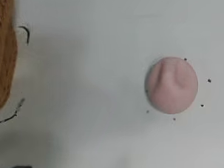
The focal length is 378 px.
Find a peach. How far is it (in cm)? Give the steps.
Position in the image: (171, 84)
Opposite edges: (171, 57), (171, 114)
Size in the image = 114 - 57 = 57 px
Physical size ≈ 6.6 cm
Depth = focal length · physical size / size in the image = 378 · 6.6 / 57 = 43.8 cm
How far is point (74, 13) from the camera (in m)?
0.53
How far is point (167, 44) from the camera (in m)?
0.49
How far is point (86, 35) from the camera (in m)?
0.51
